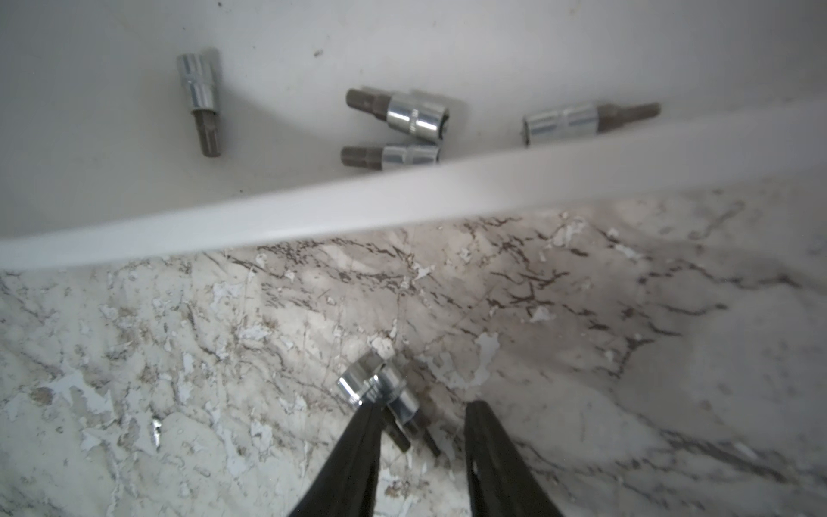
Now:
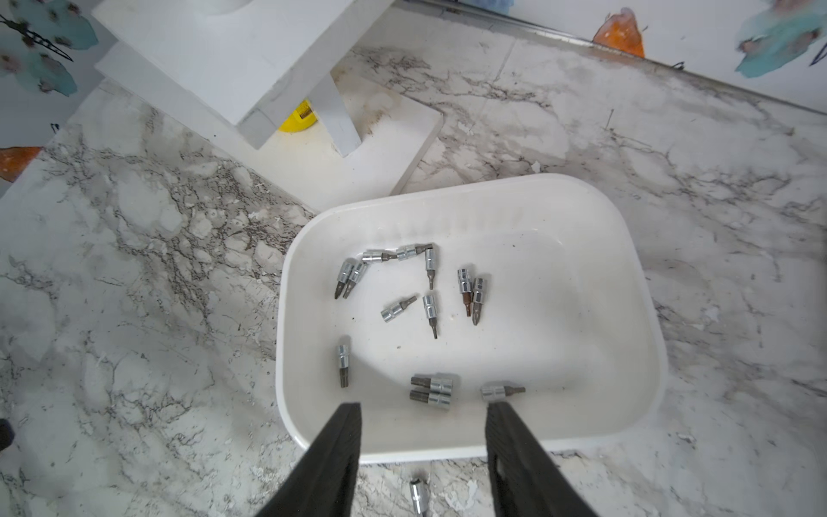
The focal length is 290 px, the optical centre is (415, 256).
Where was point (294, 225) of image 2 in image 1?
out of view
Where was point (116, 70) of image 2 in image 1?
out of view
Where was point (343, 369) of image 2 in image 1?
[198, 111]
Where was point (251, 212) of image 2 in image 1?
out of view
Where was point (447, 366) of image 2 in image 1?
[437, 82]
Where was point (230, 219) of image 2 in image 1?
out of view
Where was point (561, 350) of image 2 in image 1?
out of view
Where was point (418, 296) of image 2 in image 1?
out of view
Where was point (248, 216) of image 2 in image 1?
out of view
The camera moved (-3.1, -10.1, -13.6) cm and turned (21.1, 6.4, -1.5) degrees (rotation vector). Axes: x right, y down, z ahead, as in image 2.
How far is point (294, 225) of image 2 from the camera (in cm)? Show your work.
Match in image 1: out of view, so can't triangulate
Depth ≈ 30.0 cm
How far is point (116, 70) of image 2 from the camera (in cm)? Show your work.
Match in image 1: out of view, so can't triangulate
Depth ≈ 37.4 cm
